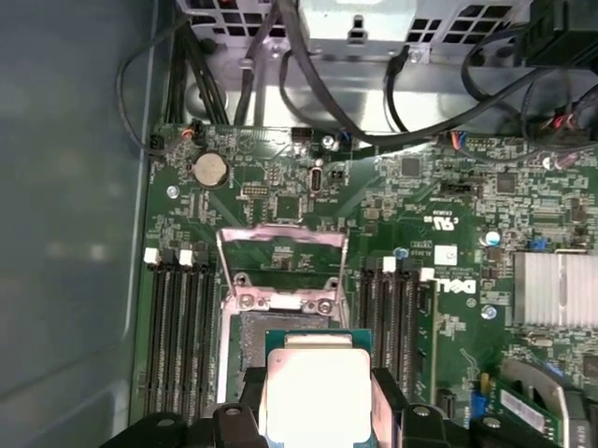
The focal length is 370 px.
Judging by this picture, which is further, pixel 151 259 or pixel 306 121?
pixel 306 121

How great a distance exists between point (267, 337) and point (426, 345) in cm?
9.2

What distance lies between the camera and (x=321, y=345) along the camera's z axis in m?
0.153

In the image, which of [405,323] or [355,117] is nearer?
[405,323]

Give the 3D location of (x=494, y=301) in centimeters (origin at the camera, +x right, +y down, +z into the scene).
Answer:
(11.8, 4.4, 21.9)

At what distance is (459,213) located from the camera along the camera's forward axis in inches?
8.82

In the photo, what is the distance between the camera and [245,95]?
247 millimetres

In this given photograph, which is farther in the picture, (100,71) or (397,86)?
(397,86)

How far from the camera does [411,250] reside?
22.3cm

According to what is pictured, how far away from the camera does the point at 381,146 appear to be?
229 mm

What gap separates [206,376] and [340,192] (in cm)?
13.6

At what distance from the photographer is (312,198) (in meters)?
0.228

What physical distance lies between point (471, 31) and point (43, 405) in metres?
0.296

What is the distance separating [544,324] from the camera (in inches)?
8.15

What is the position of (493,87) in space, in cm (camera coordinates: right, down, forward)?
(13.1, -9.4, 24.4)

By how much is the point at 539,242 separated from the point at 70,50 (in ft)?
0.860

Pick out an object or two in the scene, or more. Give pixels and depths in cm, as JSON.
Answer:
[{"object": "socket", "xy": [249, 337], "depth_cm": 21.9}, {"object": "cpu", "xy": [318, 388], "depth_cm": 14.7}, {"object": "finned heatsink", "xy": [562, 284], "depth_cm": 20.7}]

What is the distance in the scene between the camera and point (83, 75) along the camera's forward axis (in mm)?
168
